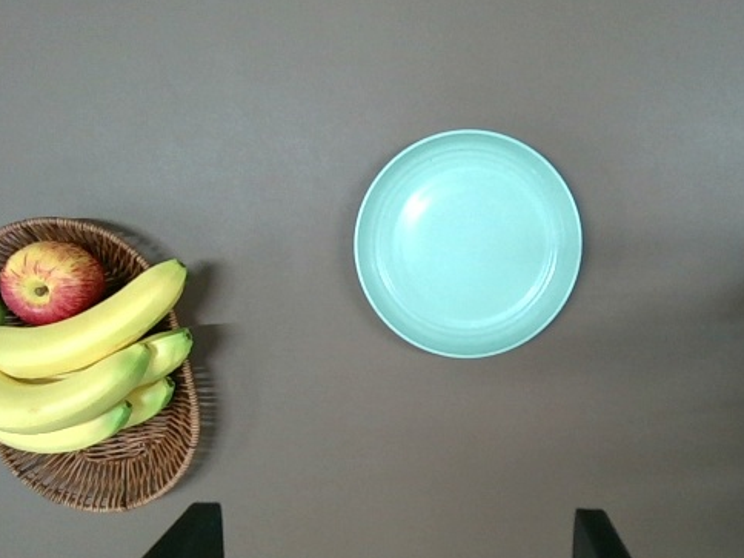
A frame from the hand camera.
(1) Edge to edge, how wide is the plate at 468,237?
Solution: Approx. 0.199 metres
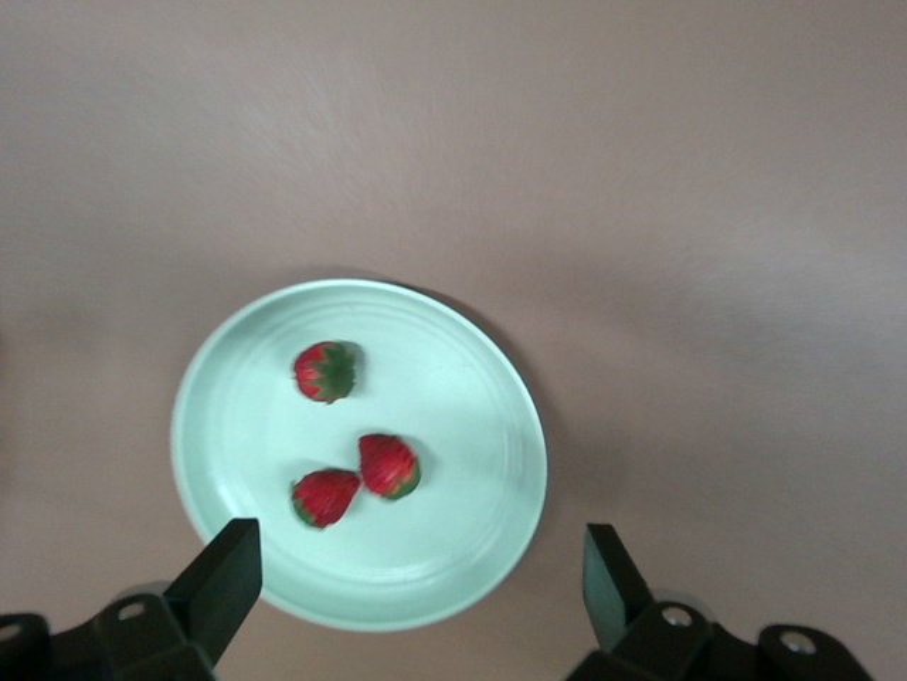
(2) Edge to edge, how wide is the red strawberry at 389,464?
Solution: Approx. 0.030 metres
